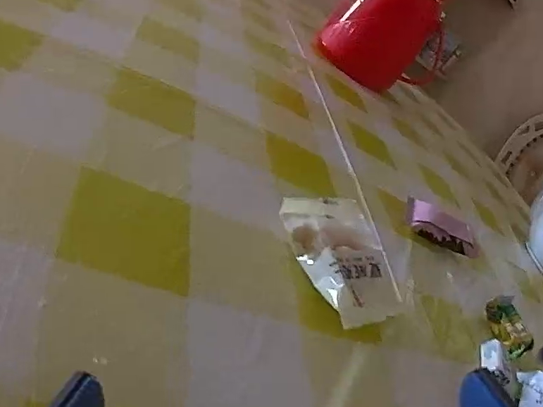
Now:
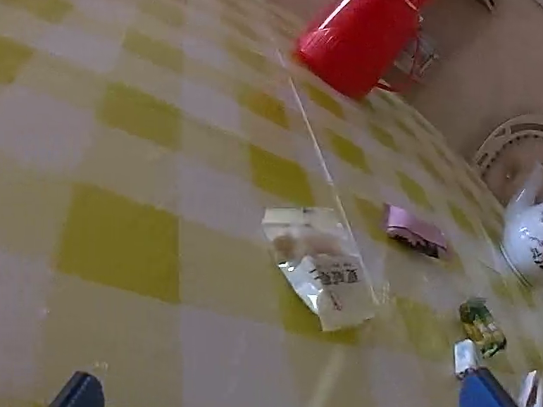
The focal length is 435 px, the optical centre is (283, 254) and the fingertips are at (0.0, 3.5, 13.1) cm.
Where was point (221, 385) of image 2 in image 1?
[232, 385]
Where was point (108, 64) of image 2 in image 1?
[120, 52]
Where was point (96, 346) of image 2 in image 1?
[98, 339]
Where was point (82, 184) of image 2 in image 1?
[89, 171]
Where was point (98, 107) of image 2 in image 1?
[109, 94]
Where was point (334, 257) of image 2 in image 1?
[356, 250]
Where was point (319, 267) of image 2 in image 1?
[340, 260]
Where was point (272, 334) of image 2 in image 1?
[289, 330]
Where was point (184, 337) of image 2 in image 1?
[193, 333]
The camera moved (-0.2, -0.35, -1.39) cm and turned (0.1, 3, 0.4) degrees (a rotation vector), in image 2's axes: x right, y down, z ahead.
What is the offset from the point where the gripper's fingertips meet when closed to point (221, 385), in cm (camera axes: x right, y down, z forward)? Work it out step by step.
In image 1: (232, 385)
Lens distortion: small
Without the rotation = (232, 385) rotated by (-0.1, -3, -0.4) degrees = (210, 387)
Disparity in x = 210 − 221 = -11 px
Pixels from centre = 210 − 283 = -73 px
Depth = (focal length × move right − pixels from centre × move ahead) / disparity = (435 × (-0.2) − (-73) × (-1.39)) / (-11) = (-87 − 101.47) / (-11) = -188.47 / (-11) = 17.1 cm
Right of the camera ≈ -2.6 cm
Down from the camera ≈ 5.4 cm
From the fingertips = (right, down, depth) − fingertips = (-2.6, 5.4, 17.1) − (0.0, 3.5, 13.1) = (-2.6, 1.9, 4.0) cm
Between the fingers? no
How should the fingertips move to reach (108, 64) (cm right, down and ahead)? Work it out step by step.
In image 1: (120, 52)
Lens distortion: too large to triangulate
Estimated depth ≈ 27.5 cm
Right of the camera ≈ -12.7 cm
Down from the camera ≈ -13.7 cm
From the fingertips = (right, down, depth) − fingertips = (-12.7, -13.7, 27.5) − (0.0, 3.5, 13.1) = (-12.7, -17.2, 14.4) cm
Between the fingers? no
